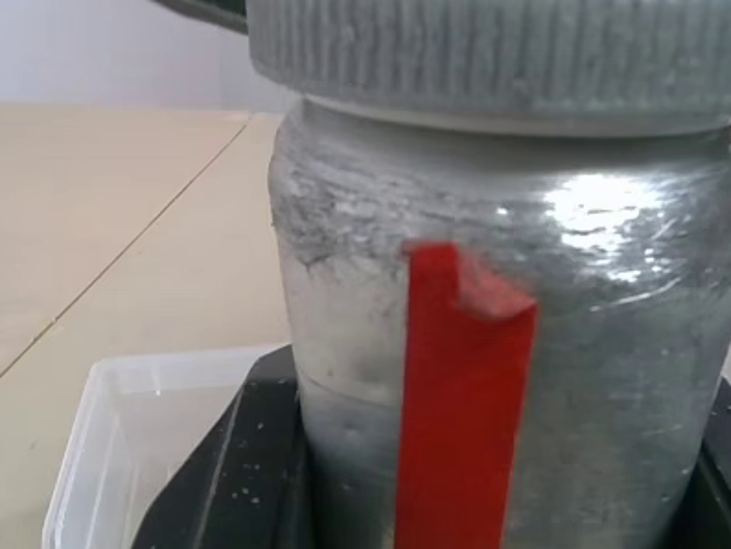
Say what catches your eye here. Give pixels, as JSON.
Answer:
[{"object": "jar", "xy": [516, 354]}, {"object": "box", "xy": [129, 476]}]

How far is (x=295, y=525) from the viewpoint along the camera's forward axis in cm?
6.3

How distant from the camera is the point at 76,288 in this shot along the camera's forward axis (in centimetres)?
43.3

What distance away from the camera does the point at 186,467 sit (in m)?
0.069

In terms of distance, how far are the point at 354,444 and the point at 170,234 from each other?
0.456 m

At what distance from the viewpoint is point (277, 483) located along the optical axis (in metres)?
0.064

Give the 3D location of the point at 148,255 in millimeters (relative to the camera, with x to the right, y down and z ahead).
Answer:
(-140, -12, 472)

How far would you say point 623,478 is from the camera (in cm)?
6.0

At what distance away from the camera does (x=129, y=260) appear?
464 millimetres

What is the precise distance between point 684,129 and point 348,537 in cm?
4.8

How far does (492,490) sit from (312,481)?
0.022m

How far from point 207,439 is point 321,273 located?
0.023 metres

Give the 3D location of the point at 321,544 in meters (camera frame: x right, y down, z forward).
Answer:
(-0.005, 0.029, 0.074)

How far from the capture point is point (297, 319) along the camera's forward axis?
67 mm

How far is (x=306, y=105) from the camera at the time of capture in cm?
6.3
